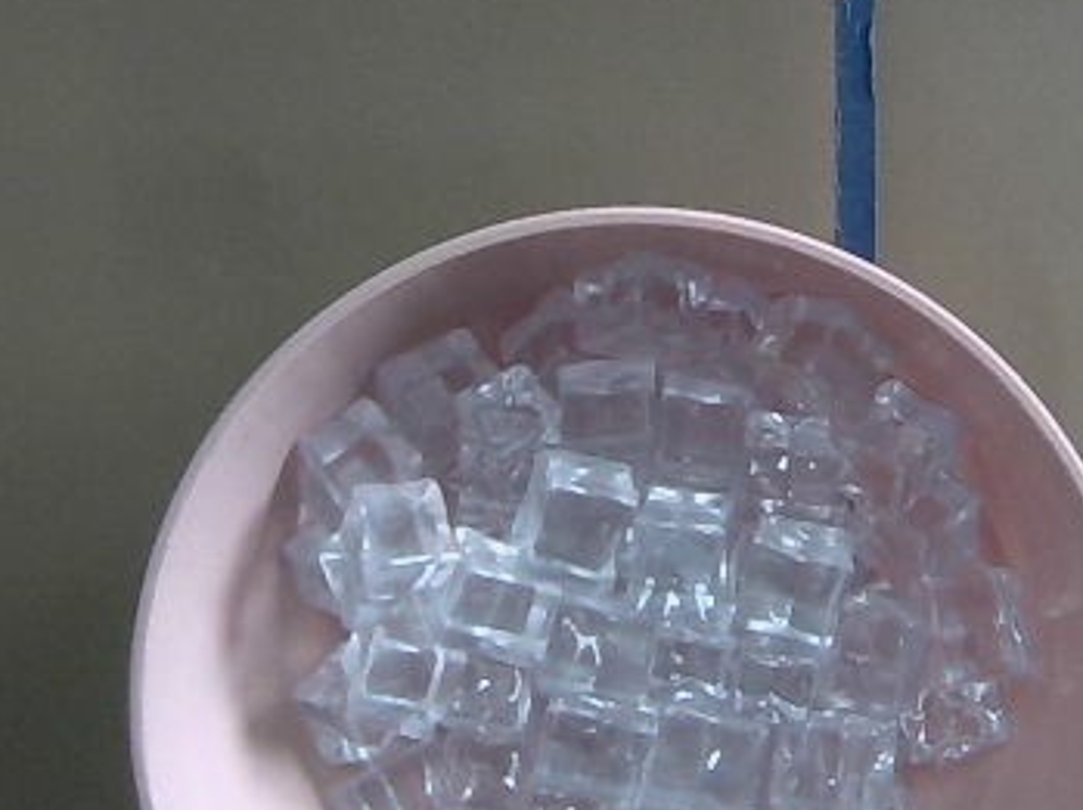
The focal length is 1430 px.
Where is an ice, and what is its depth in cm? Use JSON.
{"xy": [581, 498], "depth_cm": 30.9}
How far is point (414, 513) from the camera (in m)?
0.314
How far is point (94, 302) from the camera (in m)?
0.385
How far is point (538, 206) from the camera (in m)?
0.381
